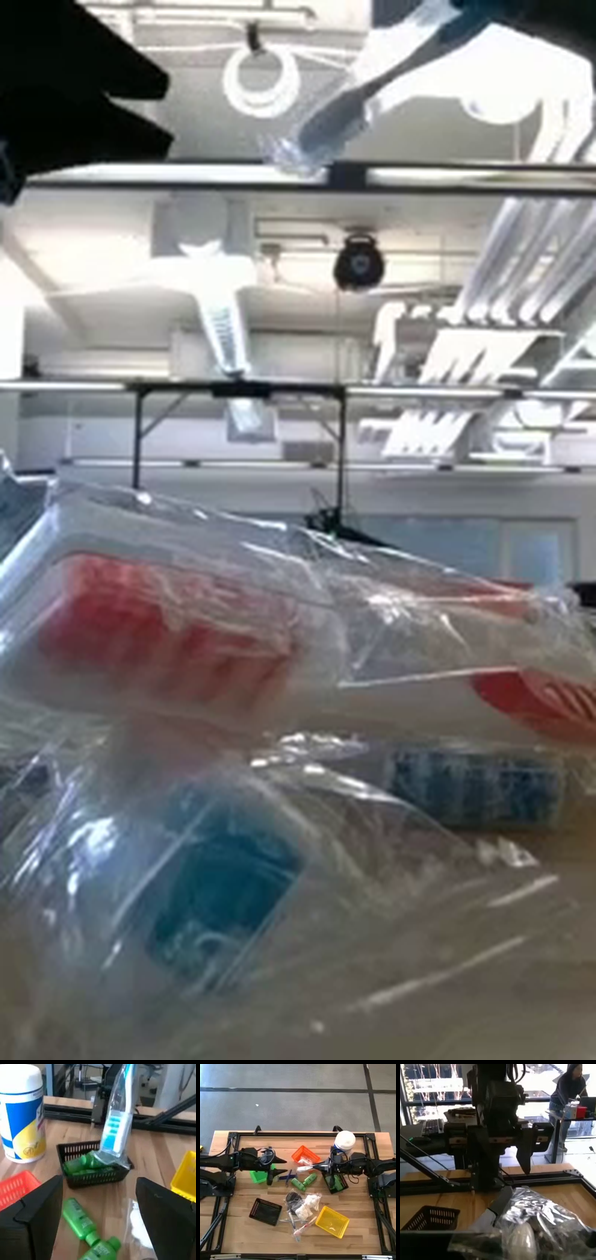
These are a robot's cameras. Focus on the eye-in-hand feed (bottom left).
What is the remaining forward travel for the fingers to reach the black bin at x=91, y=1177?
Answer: 26.7cm
